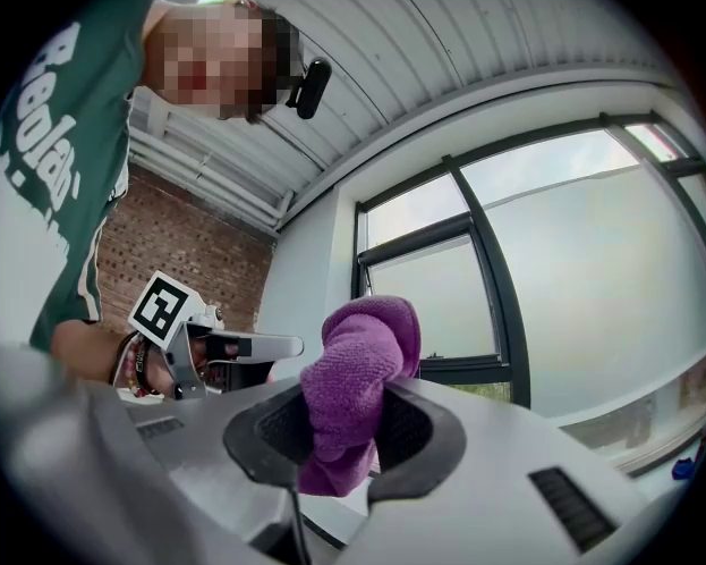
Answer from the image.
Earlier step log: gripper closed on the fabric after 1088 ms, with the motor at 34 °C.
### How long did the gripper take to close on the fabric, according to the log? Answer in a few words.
1088 ms

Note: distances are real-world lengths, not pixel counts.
### What's the straight distance from point [373, 219] over to point [350, 268]? Reply in plain English.
Straight line: 0.63 m.

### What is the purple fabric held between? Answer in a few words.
The dark gripper jaws

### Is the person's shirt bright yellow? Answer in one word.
No

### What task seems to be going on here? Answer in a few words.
Handling a cloth with grippers

### Is the spot seen at [358, 371] nearer than 0.04 m to the camera or not?
no

